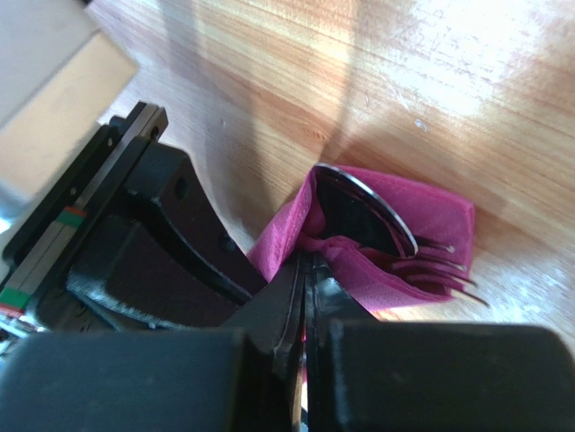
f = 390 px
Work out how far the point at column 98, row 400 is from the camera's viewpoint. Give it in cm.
approx. 3.1 centimeters
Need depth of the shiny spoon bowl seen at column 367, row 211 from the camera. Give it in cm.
approx. 11.4 centimeters
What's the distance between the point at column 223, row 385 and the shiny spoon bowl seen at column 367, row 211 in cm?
approx. 8.9 centimeters
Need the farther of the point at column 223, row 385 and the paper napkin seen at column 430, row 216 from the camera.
the paper napkin seen at column 430, row 216
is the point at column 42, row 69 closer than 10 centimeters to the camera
yes
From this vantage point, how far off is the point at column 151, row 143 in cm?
approx. 12.3 centimeters
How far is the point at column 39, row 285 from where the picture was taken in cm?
approx. 9.8 centimeters
